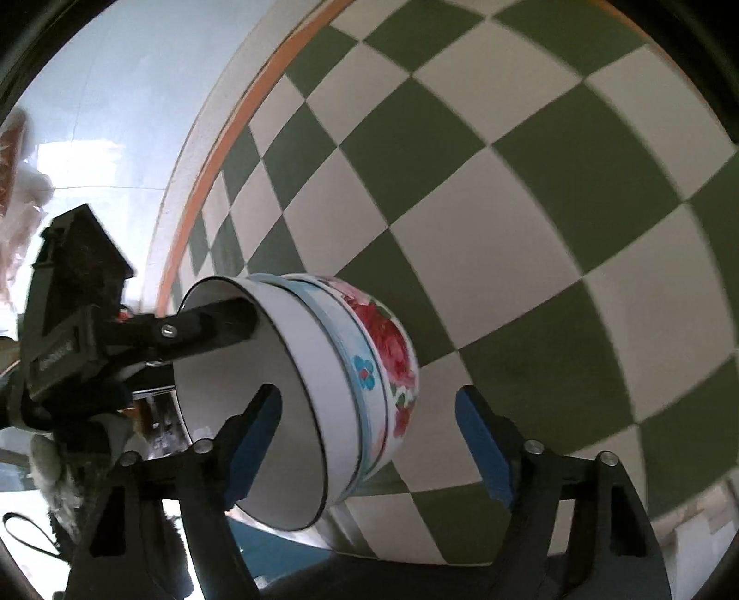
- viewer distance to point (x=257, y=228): 0.244 metres
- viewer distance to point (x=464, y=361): 0.140 metres
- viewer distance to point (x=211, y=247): 0.318 metres
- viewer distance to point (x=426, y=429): 0.156 metres
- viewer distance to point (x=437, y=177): 0.137 metres
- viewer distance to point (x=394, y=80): 0.142 metres
